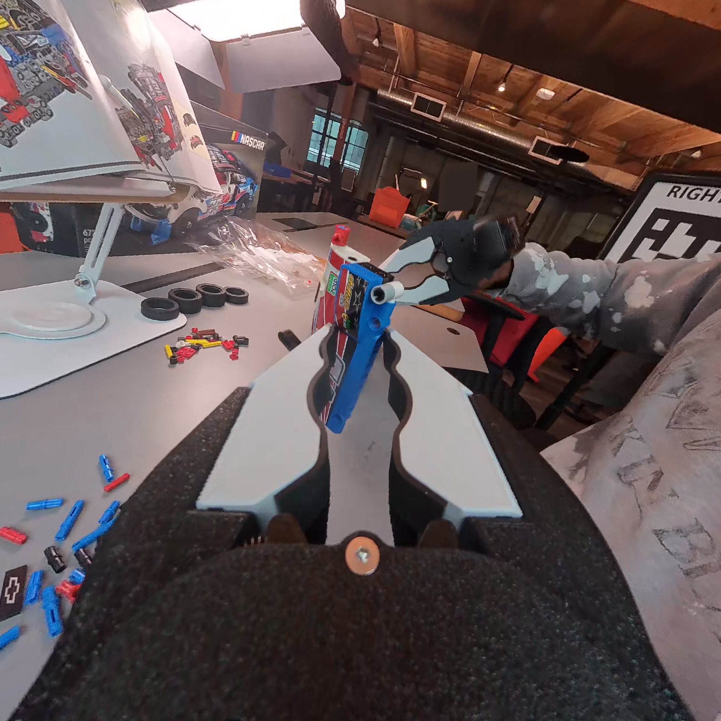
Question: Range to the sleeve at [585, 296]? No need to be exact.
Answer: Around 43 centimeters

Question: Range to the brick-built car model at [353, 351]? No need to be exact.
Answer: Around 14 centimeters

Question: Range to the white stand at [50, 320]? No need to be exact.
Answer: Around 32 centimeters

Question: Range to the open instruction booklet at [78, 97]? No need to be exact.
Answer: Around 22 centimeters

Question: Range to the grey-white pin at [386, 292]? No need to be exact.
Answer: Around 12 centimeters

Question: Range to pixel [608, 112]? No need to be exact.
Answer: Around 471 centimeters

